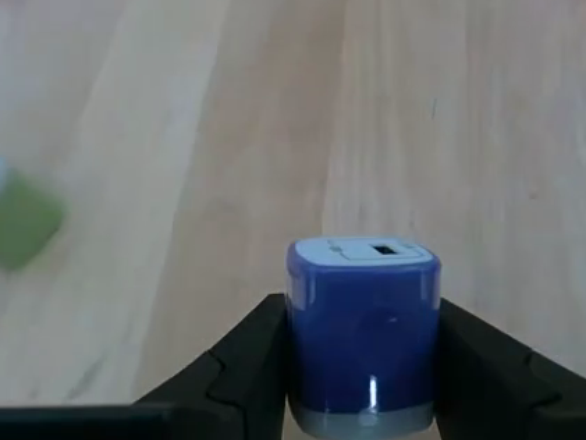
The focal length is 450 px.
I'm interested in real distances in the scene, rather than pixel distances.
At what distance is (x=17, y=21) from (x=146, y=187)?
113 millimetres

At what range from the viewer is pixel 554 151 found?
0.466 ft

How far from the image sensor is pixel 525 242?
13.0 centimetres

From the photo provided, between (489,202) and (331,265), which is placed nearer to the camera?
(331,265)

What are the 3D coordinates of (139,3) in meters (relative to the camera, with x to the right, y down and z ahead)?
(-0.065, -0.092, 0.197)

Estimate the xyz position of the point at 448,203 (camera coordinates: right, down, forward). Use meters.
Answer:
(0.049, -0.005, 0.139)

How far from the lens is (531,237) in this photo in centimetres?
13.1

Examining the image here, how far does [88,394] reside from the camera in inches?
5.01

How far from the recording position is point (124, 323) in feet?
0.443

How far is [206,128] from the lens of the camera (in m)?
0.163

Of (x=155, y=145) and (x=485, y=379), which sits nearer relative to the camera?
(x=485, y=379)

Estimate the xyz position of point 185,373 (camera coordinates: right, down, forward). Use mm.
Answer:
(-16, 23, 68)

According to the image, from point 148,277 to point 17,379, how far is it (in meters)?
0.046

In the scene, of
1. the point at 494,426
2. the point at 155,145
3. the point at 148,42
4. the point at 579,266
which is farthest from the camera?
the point at 148,42

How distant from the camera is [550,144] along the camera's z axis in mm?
143

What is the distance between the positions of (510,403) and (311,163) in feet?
0.338

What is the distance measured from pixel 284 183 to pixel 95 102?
0.274 feet

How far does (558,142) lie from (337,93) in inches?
2.98

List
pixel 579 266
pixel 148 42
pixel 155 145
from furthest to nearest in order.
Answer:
pixel 148 42, pixel 155 145, pixel 579 266

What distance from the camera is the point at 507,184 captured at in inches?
5.48

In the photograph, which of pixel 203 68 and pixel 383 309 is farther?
pixel 203 68

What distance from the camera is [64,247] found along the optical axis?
149 millimetres

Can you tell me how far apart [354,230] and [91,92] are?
117mm
